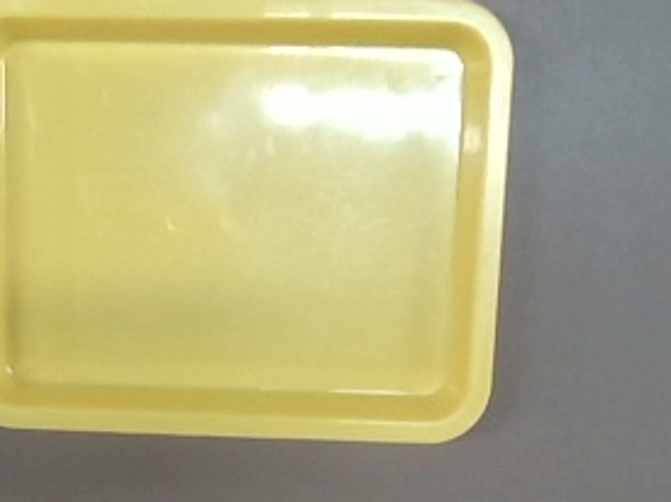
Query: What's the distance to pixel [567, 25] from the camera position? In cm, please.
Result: 59.7 cm
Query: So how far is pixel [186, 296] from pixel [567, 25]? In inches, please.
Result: 11.2 in
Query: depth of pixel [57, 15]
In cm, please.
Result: 56.2 cm
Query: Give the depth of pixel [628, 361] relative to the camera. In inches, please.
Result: 24.1 in
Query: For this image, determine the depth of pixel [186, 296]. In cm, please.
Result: 60.2 cm
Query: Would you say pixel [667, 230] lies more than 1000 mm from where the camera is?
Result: No
